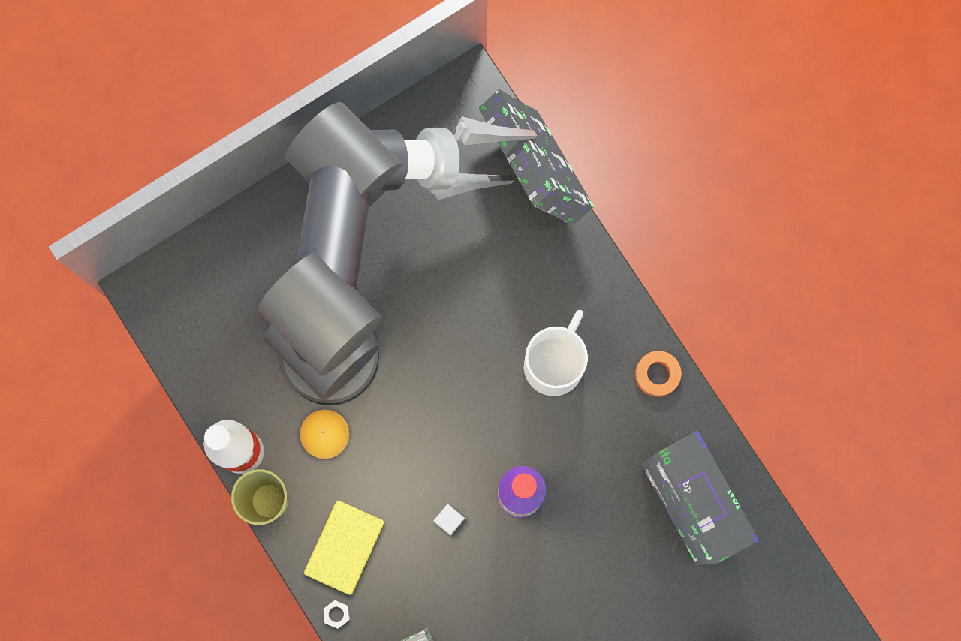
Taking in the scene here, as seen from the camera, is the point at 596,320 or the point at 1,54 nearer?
the point at 596,320

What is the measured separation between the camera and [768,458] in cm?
325.1

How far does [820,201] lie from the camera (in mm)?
3322

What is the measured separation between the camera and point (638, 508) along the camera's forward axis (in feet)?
7.82

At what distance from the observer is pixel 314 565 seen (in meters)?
2.35

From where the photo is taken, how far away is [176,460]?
3.25 meters

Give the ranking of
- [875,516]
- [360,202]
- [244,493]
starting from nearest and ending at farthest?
[360,202] < [244,493] < [875,516]

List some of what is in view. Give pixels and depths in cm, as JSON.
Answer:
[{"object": "sponge", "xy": [344, 547], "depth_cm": 235.0}, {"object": "bottle", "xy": [521, 492], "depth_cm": 215.7}]

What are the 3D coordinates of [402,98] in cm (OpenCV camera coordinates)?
(-10.9, -30.9, 246.8)

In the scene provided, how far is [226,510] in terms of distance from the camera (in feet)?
10.62

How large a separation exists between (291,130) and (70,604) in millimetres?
1265

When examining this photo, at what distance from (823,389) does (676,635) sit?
1.02 metres

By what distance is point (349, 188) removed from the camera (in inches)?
84.64

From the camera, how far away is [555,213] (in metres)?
2.31

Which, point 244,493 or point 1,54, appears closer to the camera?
point 244,493

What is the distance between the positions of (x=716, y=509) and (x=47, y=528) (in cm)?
152.1

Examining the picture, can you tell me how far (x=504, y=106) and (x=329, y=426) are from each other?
48.4 cm

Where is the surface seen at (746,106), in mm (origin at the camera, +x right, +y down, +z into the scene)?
(502, -403, 3349)
